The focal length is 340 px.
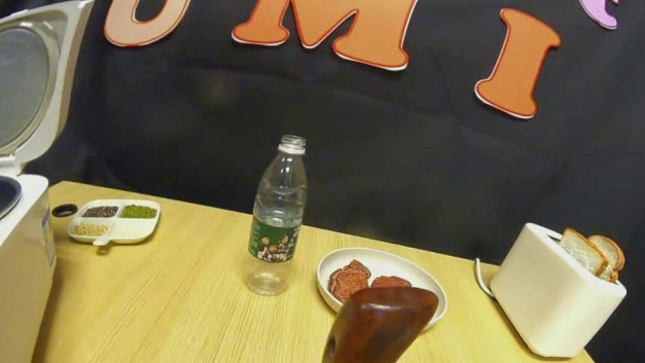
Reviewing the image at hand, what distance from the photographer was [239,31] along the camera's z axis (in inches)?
24.29

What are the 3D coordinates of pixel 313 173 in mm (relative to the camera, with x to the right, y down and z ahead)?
(-20, -21, 711)

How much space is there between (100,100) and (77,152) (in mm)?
193

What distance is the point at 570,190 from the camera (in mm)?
688

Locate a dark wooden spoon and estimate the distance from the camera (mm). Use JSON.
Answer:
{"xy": [364, 345], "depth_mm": 77}

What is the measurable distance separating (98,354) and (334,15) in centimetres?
72.5

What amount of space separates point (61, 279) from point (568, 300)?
2.316ft

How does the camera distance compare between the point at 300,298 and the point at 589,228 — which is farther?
the point at 589,228

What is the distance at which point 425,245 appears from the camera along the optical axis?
0.745 metres

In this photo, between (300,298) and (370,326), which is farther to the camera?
(300,298)

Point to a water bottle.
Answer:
(277, 216)

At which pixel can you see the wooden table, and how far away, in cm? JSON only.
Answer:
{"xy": [191, 309], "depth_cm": 34.7}

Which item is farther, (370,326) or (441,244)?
(441,244)

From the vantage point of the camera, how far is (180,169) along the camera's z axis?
0.728m

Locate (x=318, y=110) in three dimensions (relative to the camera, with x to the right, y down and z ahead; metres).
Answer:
(-0.009, -0.168, 0.671)

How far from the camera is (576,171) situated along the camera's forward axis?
67.4 centimetres

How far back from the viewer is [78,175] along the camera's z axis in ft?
2.562

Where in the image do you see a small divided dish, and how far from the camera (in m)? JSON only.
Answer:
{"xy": [114, 221], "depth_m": 0.504}

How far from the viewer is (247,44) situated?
63.0 centimetres

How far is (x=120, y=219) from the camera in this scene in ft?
1.693

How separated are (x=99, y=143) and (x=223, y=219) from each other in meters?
0.472
